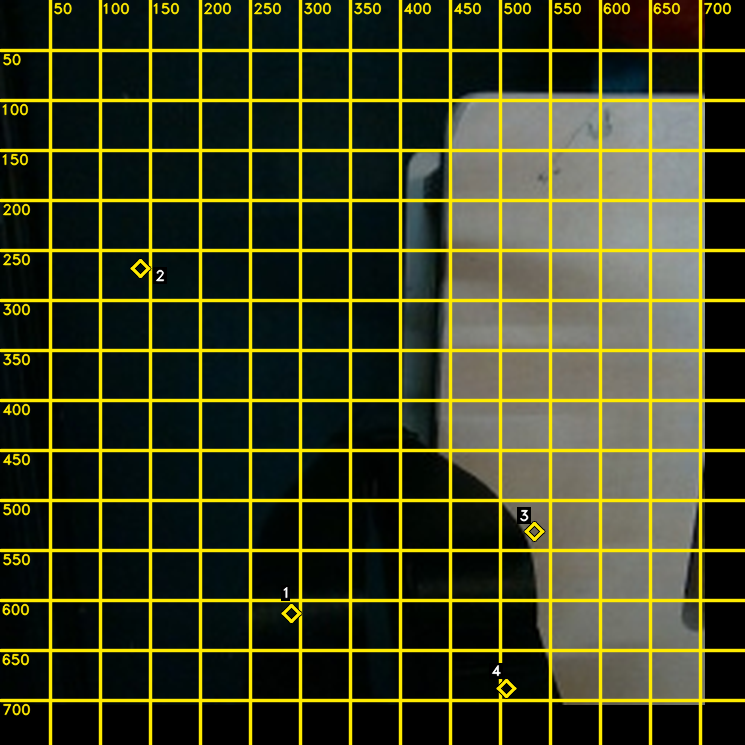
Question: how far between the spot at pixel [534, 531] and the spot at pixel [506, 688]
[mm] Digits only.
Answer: 88

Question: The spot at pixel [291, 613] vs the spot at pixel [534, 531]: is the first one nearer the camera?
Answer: yes

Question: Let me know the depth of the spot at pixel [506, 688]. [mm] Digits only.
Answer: 66

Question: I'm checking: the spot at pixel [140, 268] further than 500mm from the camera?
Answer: no

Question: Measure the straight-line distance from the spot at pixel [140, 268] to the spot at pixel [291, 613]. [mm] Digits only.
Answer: 231

